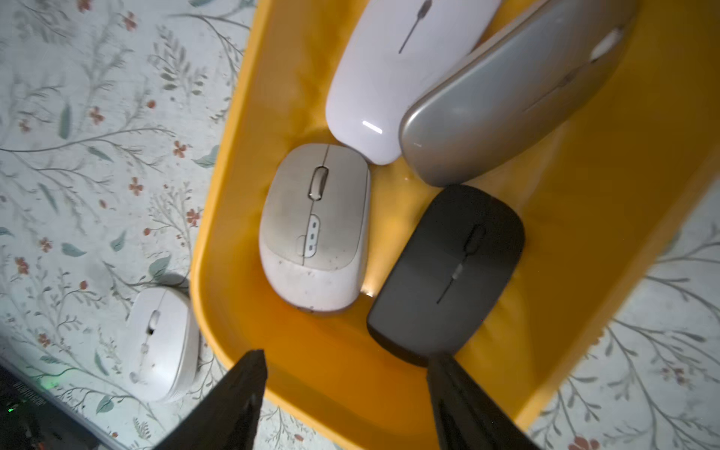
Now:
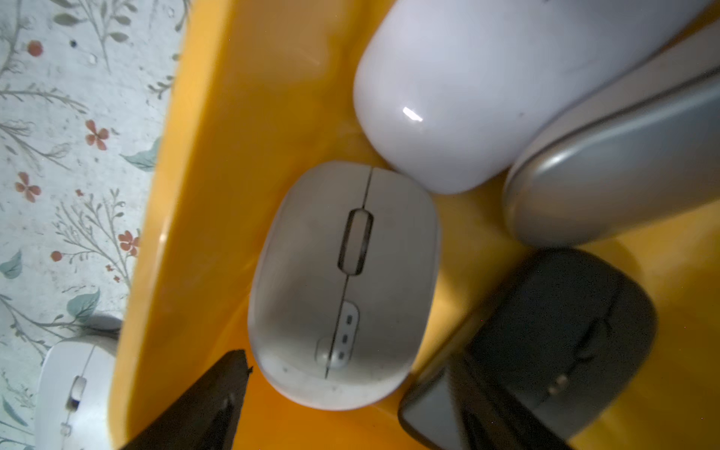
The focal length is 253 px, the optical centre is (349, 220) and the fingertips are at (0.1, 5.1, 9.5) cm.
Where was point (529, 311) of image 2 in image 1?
[432, 224]
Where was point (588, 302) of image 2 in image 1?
[470, 215]
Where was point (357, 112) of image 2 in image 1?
[328, 122]
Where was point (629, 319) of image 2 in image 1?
[497, 223]
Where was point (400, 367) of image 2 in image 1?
[350, 260]
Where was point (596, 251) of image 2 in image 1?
[479, 186]
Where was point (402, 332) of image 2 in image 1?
[348, 234]
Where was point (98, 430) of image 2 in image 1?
[165, 348]
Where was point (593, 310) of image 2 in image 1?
[473, 219]
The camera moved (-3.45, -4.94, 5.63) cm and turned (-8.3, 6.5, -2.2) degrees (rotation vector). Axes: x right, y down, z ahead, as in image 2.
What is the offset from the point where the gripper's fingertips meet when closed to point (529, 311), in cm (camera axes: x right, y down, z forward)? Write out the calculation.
Match in image 1: (432, 224)
Lens distortion: small
With the camera's turn undone = (432, 224) rotated by (8.3, -6.5, 2.2) degrees = (402, 190)
Parallax in x = 402 - 529 = -127 px
Pixels from centre = 402 - 349 = 53 px
Depth = (focal length · move right - pixels from centre · move ahead) / parallax = (253 · (-3.45) - 53 · 5.63) / (-127) = (-872.85 - 298.39) / (-127) = -1171.24 / (-127) = 9.2 cm
Right of the camera ≈ 6.6 cm
Down from the camera ≈ 3.1 cm
Offset = (right, down, depth) - fingertips = (6.6, 3.1, 9.2) - (0.1, 5.1, 9.5) = (6.5, -2.0, -0.3) cm
Between the fingers? no
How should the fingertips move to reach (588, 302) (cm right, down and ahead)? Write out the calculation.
Match in image 1: (470, 215)
Lens distortion: small
With the camera's turn undone = (470, 215) rotated by (8.3, -6.5, 2.2) degrees = (438, 183)
Parallax in x = 438 - 588 = -150 px
Pixels from centre = 438 - 349 = 89 px
Depth = (focal length · move right - pixels from centre · move ahead) / parallax = (253 · (-3.45) - 89 · 5.63) / (-150) = (-872.85 - 501.07) / (-150) = -1373.92 / (-150) = 9.2 cm
Right of the camera ≈ 8.8 cm
Down from the camera ≈ 2.8 cm
Offset = (right, down, depth) - fingertips = (8.8, 2.8, 9.2) - (0.1, 5.1, 9.5) = (8.7, -2.3, -0.3) cm
Between the fingers? no
